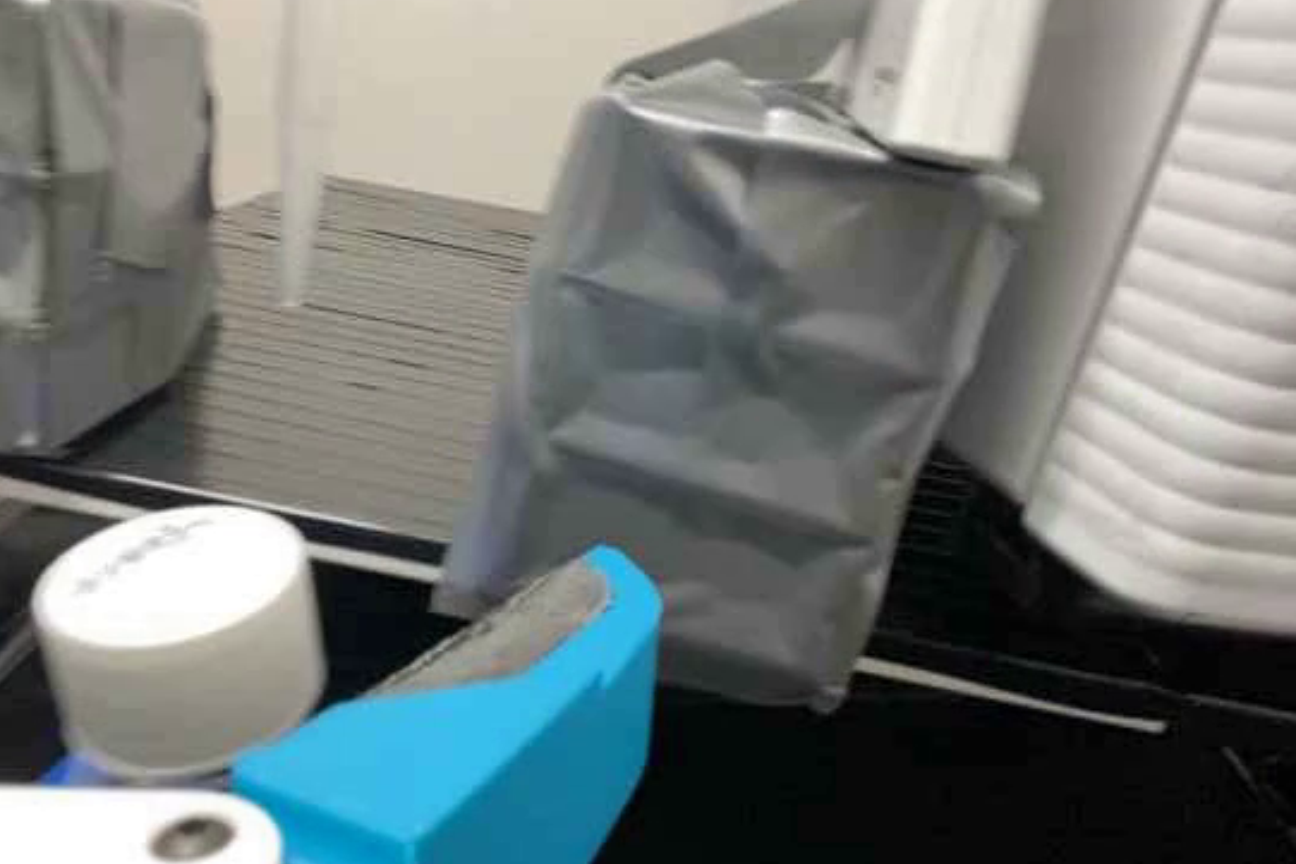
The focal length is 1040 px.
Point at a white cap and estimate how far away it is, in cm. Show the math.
Position in the image: (176, 621)
Opposite edges: (49, 669), (317, 615)
Size in pixels = sqrt((317 - 49)^2 + (669 - 615)^2) = 273 px
Physical size ≈ 4.0 cm
Distance from the camera = focal length * physical size / size in pixels = 1040 * 4.0 / 273 = 15.2 cm
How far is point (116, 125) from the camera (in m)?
0.267
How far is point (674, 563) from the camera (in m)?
0.230
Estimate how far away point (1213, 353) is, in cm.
18.3
